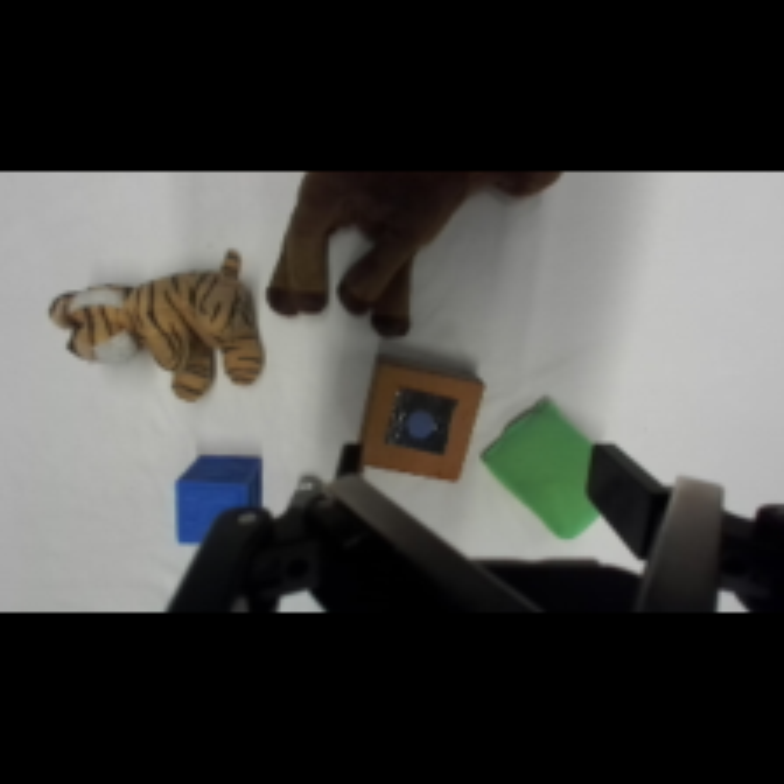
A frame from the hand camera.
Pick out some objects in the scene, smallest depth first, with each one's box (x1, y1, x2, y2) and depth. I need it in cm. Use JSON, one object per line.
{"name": "brown plush toy", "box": [266, 172, 560, 336], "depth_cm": 28.3}
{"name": "brown plush toy", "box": [49, 252, 266, 402], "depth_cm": 30.2}
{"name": "blue cube", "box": [175, 458, 262, 546], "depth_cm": 33.4}
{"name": "orange box", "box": [360, 357, 483, 483], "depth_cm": 34.4}
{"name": "green block", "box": [483, 399, 598, 539], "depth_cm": 36.3}

